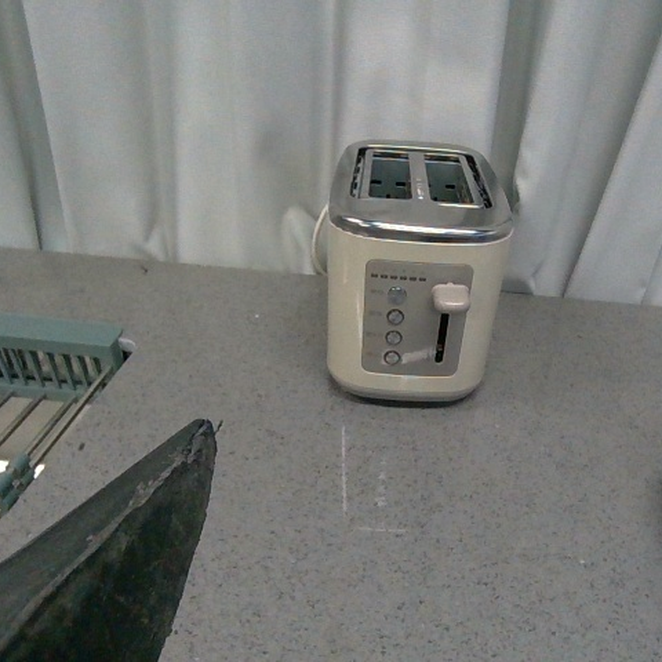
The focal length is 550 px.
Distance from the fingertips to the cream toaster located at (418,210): 14.0 inches.
